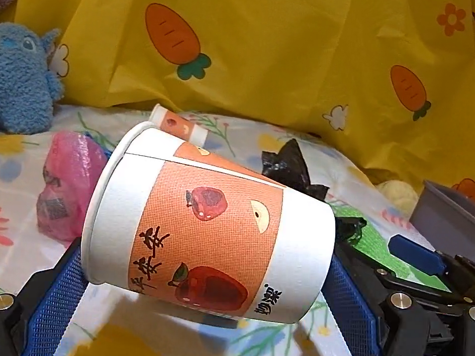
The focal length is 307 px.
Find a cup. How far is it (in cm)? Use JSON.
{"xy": [205, 236], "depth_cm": 9.2}
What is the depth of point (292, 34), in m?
0.48
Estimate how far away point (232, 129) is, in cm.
55.5
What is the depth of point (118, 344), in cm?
17.5
